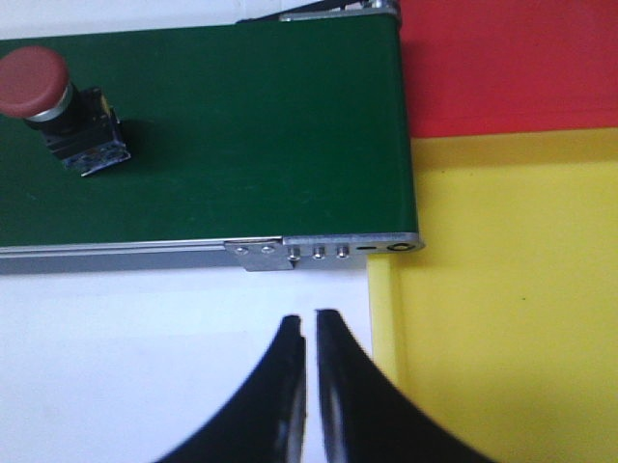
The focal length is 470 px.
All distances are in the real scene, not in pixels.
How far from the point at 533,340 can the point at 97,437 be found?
28.4 centimetres

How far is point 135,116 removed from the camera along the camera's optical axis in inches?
11.75

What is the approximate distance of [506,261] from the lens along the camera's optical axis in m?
0.321

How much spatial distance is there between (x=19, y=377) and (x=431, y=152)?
31.9cm

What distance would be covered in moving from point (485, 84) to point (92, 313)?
0.332m

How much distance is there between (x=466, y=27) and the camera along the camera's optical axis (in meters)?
0.381

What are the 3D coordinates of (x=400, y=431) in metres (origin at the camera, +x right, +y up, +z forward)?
(0.013, -0.030, 0.068)

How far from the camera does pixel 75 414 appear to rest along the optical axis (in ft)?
1.024

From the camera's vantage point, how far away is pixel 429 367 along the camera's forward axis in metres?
0.304

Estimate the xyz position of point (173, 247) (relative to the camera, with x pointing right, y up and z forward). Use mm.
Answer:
(-77, -16, 278)

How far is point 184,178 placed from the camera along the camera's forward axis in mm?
283

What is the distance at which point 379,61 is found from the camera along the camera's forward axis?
29.9cm

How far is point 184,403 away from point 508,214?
0.251 m

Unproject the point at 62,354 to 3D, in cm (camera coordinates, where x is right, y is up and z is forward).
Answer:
(-16.6, -9.1, 32.6)

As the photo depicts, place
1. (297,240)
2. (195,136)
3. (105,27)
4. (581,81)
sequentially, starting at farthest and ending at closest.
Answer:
(105,27) → (581,81) → (195,136) → (297,240)

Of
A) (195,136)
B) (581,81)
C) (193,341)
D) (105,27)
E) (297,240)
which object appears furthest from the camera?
(105,27)

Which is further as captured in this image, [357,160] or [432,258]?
[432,258]

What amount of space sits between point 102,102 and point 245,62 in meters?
0.094

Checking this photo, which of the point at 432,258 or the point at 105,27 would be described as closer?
the point at 432,258

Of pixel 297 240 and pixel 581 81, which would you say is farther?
pixel 581 81

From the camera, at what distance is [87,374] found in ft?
1.052

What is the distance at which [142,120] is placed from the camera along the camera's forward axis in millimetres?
297

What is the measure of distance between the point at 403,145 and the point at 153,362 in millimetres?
216
